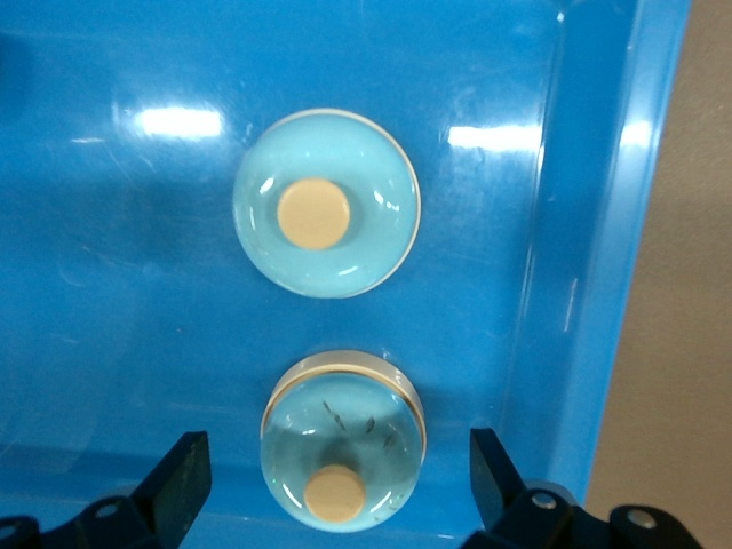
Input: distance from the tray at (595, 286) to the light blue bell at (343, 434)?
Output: roughly 9.3 cm
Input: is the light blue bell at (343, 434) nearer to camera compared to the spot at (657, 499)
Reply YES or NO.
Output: YES
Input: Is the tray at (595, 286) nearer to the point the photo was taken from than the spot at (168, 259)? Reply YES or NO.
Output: YES
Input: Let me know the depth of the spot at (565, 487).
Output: roughly 15.3 cm
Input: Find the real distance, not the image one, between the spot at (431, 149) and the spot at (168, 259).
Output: roughly 10.8 cm
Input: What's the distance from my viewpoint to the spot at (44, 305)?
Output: roughly 17.7 cm
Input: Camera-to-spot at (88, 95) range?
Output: roughly 15.8 cm
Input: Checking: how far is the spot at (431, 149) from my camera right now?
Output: roughly 15.8 cm
